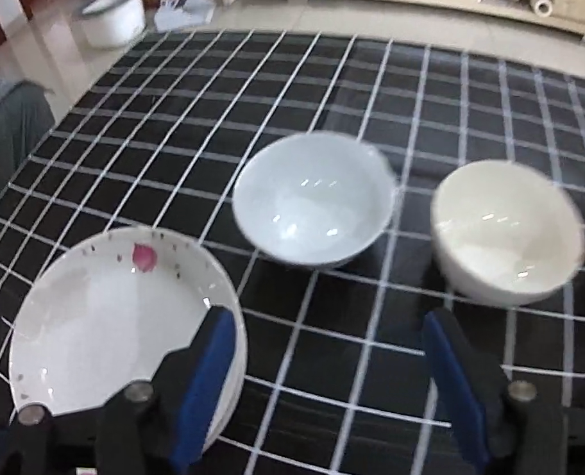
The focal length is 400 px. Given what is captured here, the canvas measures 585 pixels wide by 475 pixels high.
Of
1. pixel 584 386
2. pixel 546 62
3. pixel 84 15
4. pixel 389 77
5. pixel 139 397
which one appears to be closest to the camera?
pixel 139 397

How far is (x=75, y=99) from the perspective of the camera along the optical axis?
127.6 cm

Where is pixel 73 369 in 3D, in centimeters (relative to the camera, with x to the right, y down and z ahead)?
(-16.8, 10.1, 25.3)

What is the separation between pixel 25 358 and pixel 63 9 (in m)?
2.830

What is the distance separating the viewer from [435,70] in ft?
1.370

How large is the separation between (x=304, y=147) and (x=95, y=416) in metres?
0.253

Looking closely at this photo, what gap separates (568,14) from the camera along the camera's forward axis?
3.700 ft

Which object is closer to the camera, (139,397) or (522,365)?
(139,397)

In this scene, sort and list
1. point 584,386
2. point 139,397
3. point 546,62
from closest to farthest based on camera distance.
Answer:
point 139,397 < point 584,386 < point 546,62

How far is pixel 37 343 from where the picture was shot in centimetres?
24.8

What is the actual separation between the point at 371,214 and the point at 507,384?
205 millimetres

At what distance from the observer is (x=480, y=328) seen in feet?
0.817

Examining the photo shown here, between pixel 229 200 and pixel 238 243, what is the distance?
46 mm

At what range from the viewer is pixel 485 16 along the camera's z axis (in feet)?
4.311

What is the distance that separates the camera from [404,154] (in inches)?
13.64

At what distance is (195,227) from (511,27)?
1.595 metres

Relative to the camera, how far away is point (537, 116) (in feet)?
1.179

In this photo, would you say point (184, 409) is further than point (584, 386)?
No

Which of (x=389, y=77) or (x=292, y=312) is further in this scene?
(x=389, y=77)

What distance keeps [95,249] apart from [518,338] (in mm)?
321

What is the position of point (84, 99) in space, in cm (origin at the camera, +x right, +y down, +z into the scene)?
(-29.8, -18.7, 47.3)

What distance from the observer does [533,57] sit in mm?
1134

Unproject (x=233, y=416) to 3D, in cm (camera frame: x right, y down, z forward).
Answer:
(-4.0, 11.8, 23.8)
